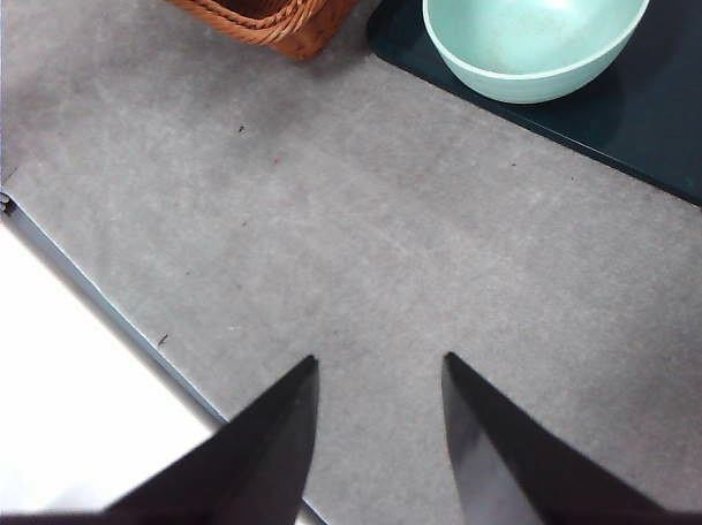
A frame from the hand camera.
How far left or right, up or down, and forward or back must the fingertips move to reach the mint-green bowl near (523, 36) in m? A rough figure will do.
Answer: right 0.09, up 0.08, forward 0.26
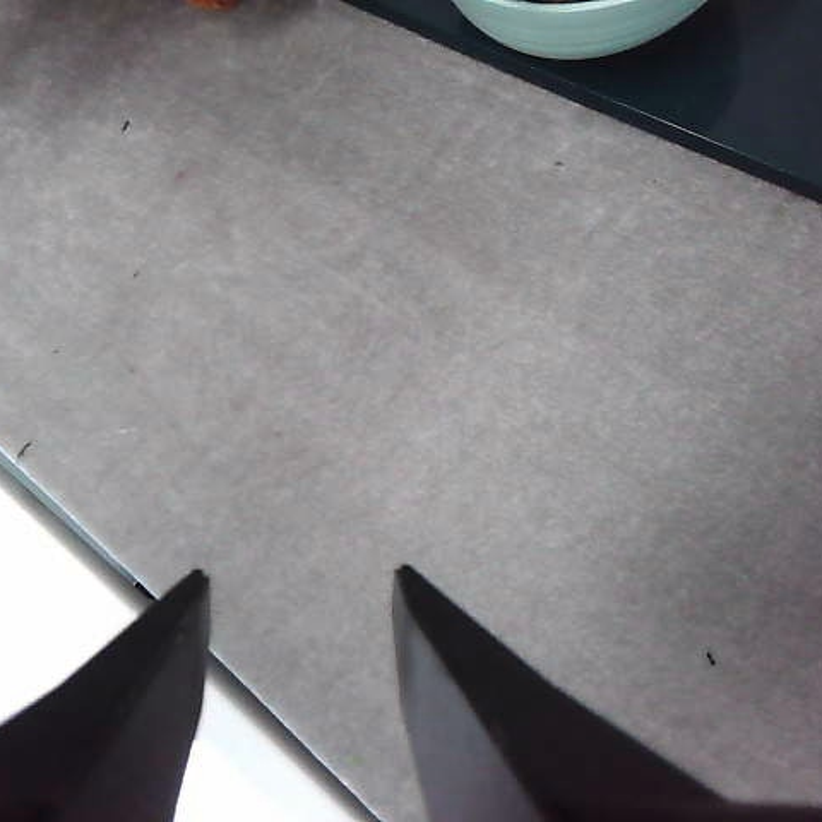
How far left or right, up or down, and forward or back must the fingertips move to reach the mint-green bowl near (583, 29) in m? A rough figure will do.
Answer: right 0.09, up 0.10, forward 0.17
